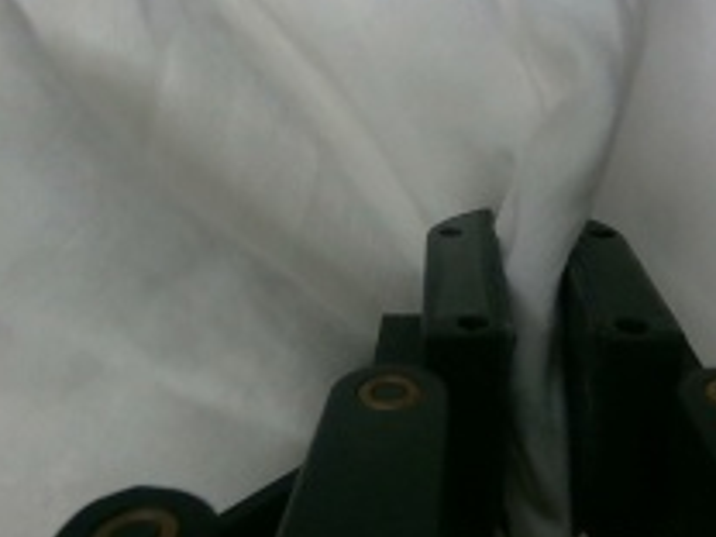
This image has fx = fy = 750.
Of the two, the spot at pixel x=421, y=36 and the spot at pixel x=676, y=180, the farther is the spot at pixel x=421, y=36.
Looking through the camera, the spot at pixel x=552, y=32 is about 4.6 inches away.
Relative to the camera, the spot at pixel x=401, y=22 sits at a depth of 5.2 inches.
The distance between the lens and the spot at pixel x=559, y=91 is 4.4 inches.
